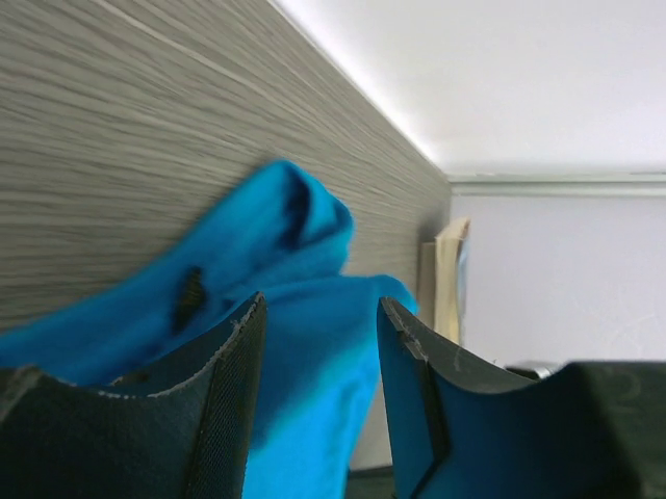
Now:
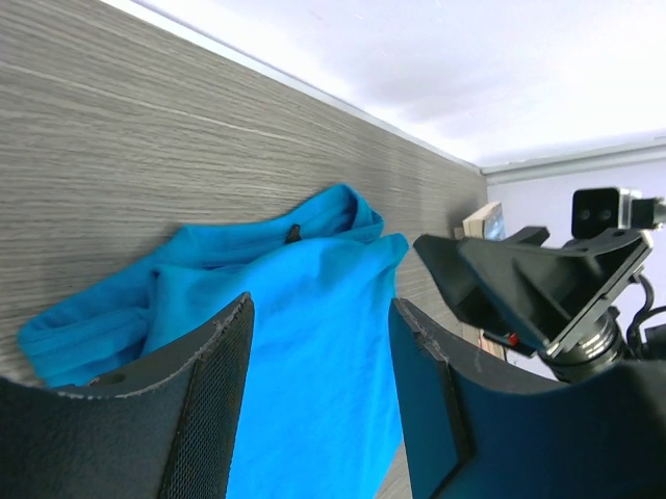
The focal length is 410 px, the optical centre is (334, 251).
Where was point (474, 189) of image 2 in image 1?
[441, 199]
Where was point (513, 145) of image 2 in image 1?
[495, 155]
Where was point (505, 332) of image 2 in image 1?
hidden
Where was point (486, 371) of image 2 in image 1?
on the gripper
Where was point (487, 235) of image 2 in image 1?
[459, 258]
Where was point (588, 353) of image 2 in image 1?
hidden
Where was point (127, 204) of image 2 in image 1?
out of view
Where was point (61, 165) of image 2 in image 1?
out of view
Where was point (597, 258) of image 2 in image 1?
out of view
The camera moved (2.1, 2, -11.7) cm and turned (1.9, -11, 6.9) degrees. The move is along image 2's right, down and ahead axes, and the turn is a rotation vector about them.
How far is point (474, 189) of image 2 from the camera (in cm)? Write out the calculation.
In image 1: (441, 199)
Lens distortion: small
With the camera's turn undone = (441, 199) rotated by (-1.9, 11, -6.9) degrees = (523, 191)
Parallax in x = 523 - 474 = 49 px
Pixels from centre = 523 - 334 = 189 px
Depth = (focal length * move right - pixels from centre * move ahead) / parallax = (410 * 2.1 - 189 * (-11.7)) / 49 = (861 - (-2211.3)) / 49 = 3072.3 / 49 = 62.7 cm
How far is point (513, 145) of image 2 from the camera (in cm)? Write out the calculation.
In image 1: (495, 155)
Lens distortion: small
With the camera's turn undone = (495, 155) rotated by (-1.9, 11, -6.9) degrees = (579, 135)
Parallax in x = 579 - 513 = 66 px
Pixels from centre = 579 - 334 = 245 px
Depth = (focal length * move right - pixels from centre * move ahead) / parallax = (410 * 2.1 - 245 * (-11.7)) / 66 = (861 - (-2866.5)) / 66 = 3727.5 / 66 = 56.5 cm
